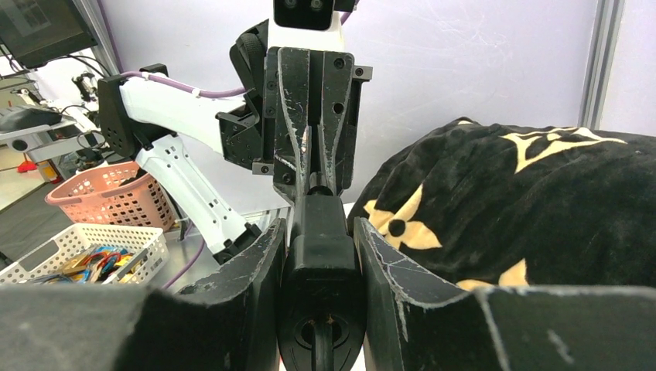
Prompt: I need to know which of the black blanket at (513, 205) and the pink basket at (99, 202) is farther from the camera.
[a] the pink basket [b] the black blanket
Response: [a] the pink basket

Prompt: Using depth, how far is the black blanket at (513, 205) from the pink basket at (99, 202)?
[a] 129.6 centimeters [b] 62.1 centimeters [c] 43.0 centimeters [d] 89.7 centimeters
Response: [d] 89.7 centimeters

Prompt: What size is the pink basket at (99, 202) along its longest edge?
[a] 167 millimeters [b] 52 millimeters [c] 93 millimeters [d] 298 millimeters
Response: [d] 298 millimeters

